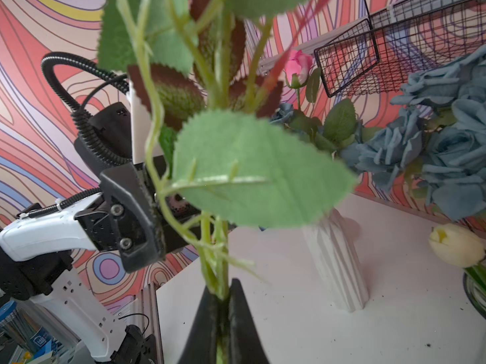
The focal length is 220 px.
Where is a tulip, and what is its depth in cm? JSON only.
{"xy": [456, 244], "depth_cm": 18.7}
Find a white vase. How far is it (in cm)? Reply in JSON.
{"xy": [332, 250], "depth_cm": 40.5}
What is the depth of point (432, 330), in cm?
38.0
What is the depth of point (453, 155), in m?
0.21
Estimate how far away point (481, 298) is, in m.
0.22
